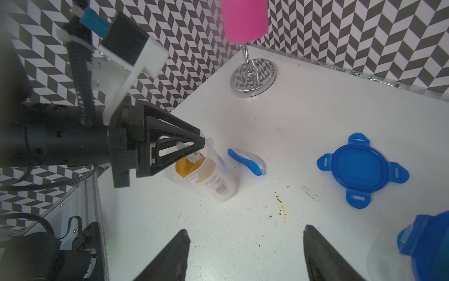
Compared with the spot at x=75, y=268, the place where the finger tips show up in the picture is higher.
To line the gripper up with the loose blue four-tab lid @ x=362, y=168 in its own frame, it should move 21.6 cm to the right and 6.4 cm down.
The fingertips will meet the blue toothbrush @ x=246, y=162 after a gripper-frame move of 1.9 cm to the right, 9.1 cm down and 22.8 cm forward.
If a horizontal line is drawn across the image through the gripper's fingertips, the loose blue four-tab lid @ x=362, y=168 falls above it.
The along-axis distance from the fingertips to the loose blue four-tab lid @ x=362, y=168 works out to 16.8 cm.
